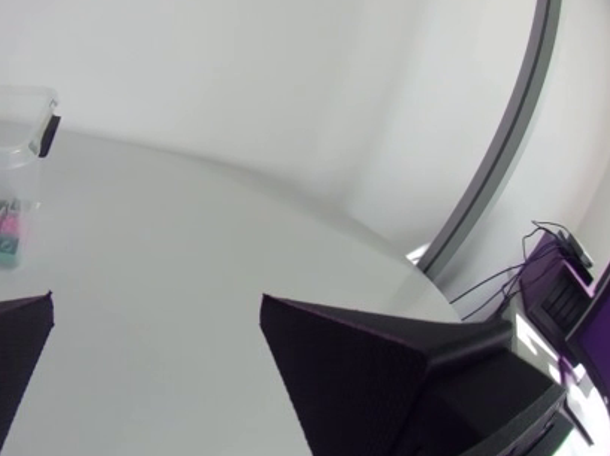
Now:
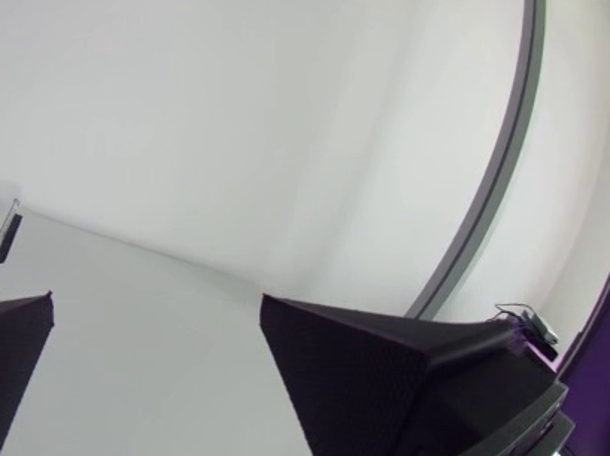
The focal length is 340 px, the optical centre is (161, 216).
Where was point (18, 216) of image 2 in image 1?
[56, 118]
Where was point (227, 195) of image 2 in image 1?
[263, 100]
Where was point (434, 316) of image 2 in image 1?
[474, 226]
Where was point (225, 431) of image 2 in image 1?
hidden
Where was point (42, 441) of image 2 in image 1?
[93, 352]
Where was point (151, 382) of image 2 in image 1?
[202, 284]
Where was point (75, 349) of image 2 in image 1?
[121, 254]
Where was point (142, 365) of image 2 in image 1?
[191, 268]
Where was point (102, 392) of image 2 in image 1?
[153, 296]
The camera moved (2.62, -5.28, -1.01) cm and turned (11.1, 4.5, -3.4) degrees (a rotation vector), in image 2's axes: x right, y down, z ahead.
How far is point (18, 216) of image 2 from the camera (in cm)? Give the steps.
Same point in image 1: (56, 118)
Lens distortion: too large to triangulate
Estimated depth ≈ 39.9 cm
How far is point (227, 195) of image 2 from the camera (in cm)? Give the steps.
Same point in image 1: (263, 100)
Lens distortion: too large to triangulate
Estimated depth ≈ 69.5 cm
